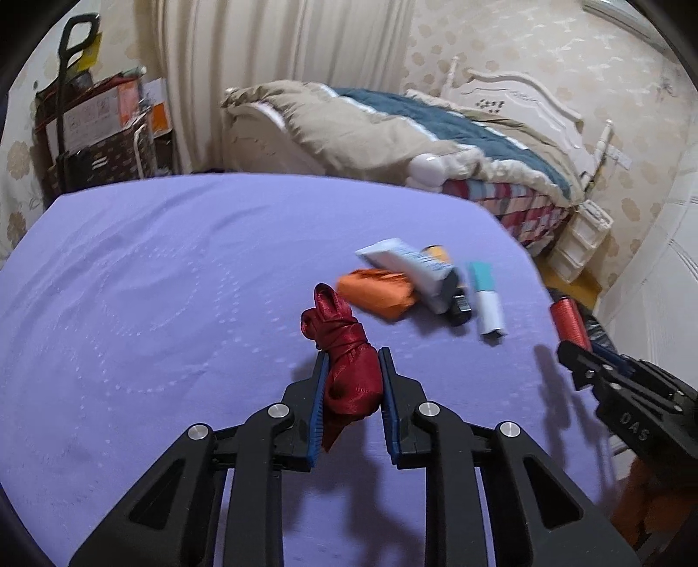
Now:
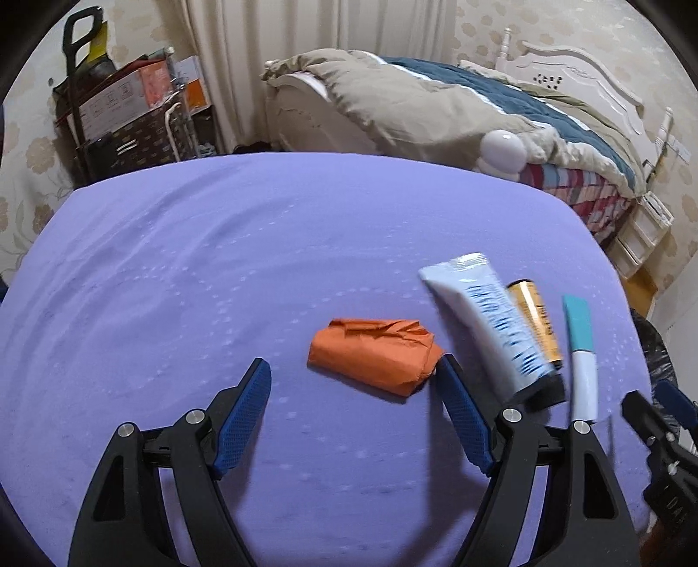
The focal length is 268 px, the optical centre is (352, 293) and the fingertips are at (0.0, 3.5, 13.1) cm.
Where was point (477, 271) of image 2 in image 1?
[397, 244]
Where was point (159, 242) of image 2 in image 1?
[165, 232]
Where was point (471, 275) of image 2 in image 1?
[393, 245]
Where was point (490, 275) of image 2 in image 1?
[407, 245]
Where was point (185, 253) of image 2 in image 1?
[191, 238]
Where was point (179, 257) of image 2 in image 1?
[186, 242]
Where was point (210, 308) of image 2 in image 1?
[218, 272]
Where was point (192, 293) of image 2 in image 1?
[201, 263]
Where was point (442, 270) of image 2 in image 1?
[373, 247]
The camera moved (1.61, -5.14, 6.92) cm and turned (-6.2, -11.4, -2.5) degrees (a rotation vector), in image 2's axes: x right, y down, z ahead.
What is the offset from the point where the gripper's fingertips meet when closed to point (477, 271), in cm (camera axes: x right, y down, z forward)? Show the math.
In image 1: (397, 244)
Lens distortion: small
Corrected for the turn = (397, 244) rotated by (6.2, 11.4, 2.5) degrees = (460, 213)
Disparity in y = 213 - 271 = -58 px
Pixels from centre = 213 - 293 = -80 px
Depth = (focal length · move down - pixels from centre · move ahead) / disparity = (268 · (-5.14) - (-80) · 6.92) / (-58) = (-1377.52 - (-553.6)) / (-58) = -823.92 / (-58) = 14.2 cm
Right of the camera ≈ 7.2 cm
Down from the camera ≈ -1.2 cm
Offset = (right, down, depth) - fingertips = (7.2, -1.2, 14.2) - (0.0, 3.5, 13.1) = (7.2, -4.7, 1.1) cm
Between the fingers? no
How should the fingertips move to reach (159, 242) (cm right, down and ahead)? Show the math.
In image 1: (165, 232)
Lens distortion: large, but it mostly cancels out here
Corrected for the turn = (165, 232) rotated by (6.2, 11.4, 2.5) degrees = (234, 202)
Disparity in x = 234 - 159 = 75 px
Pixels from centre = 234 - 352 = -118 px
Depth = (focal length · move right - pixels from centre · move ahead) / disparity = (268 · 1.61 - (-118) · 6.92) / 75 = (431.48 - (-816.56)) / 75 = 1248.04 / 75 = 16.6 cm
Right of the camera ≈ -15.1 cm
Down from the camera ≈ -4.0 cm
Offset = (right, down, depth) - fingertips = (-15.1, -4.0, 16.6) - (0.0, 3.5, 13.1) = (-15.1, -7.5, 3.5) cm
Between the fingers? no
